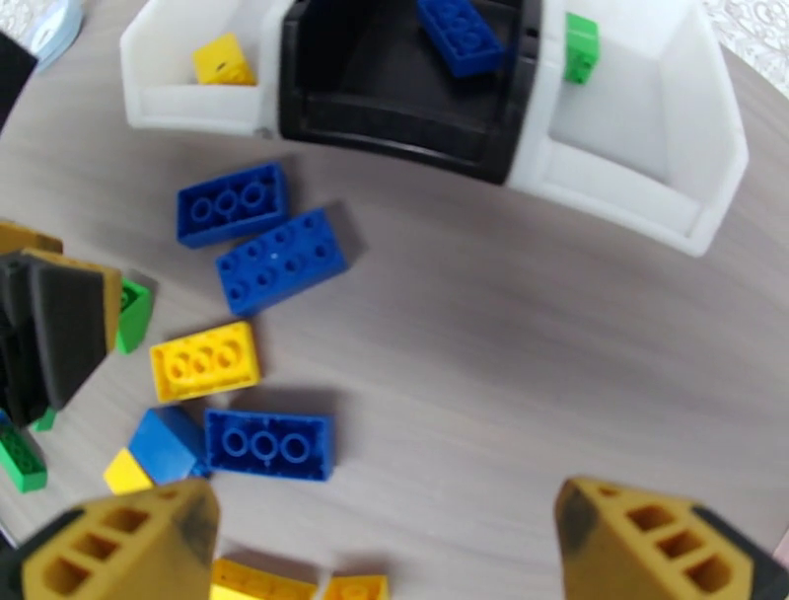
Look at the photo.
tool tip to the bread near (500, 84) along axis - bread not visible
the green brick near (582, 45) range from camera - 191 millimetres
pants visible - 0
pixel of the blue brick - (459, 36)
